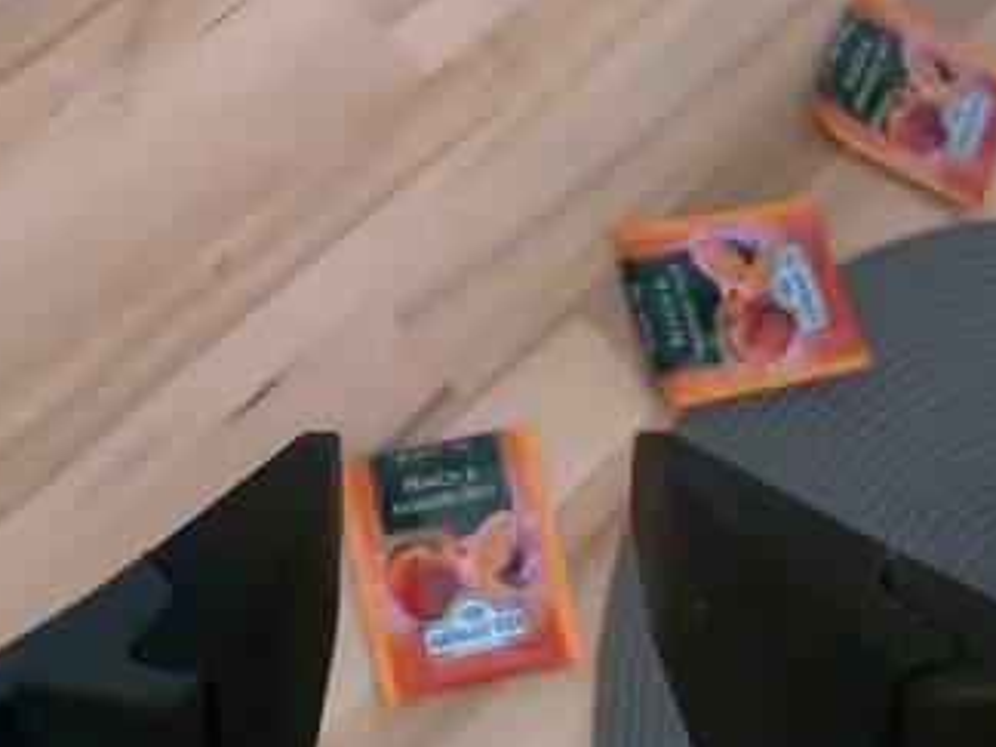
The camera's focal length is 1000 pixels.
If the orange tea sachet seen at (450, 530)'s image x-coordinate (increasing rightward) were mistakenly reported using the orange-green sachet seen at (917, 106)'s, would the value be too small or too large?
too large

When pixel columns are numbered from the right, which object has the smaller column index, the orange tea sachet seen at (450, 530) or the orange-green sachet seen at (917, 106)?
the orange-green sachet

